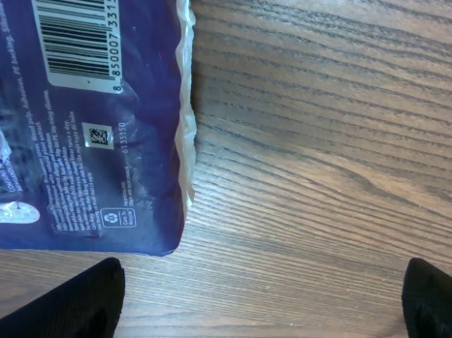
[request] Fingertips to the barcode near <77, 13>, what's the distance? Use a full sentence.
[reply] The gap between the jaw tips and the barcode near <77, 13> is about 8.4 centimetres.
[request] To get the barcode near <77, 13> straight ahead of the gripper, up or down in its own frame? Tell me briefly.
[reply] It's up.
